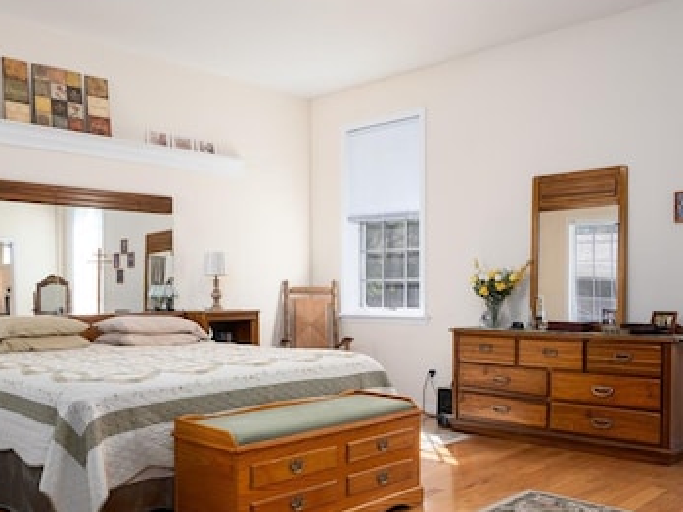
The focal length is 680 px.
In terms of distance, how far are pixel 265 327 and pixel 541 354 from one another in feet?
8.60

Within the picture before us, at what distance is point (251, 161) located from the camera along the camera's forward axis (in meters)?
6.30

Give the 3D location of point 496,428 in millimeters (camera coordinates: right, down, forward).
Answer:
(1089, 1238, 4881)

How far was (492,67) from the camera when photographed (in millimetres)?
5562

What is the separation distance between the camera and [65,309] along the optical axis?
4.73 meters

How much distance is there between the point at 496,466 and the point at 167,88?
3854mm

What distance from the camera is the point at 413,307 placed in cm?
610

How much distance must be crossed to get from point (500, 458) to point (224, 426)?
7.56ft

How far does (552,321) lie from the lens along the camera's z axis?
16.4 feet

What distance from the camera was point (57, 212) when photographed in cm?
482

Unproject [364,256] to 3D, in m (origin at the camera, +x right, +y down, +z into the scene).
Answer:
(0.21, 0.02, 6.51)

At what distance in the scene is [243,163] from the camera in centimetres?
621

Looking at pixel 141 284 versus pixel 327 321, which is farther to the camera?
pixel 327 321

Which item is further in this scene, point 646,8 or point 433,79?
point 433,79

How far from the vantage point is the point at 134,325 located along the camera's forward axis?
458cm

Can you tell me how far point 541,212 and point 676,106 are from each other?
109 centimetres

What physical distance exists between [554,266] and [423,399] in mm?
1597

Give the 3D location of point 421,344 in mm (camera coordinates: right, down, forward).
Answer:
(677, 773, 5901)

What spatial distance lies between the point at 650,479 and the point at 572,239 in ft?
6.01

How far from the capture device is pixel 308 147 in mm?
6827

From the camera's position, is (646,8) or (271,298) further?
(271,298)
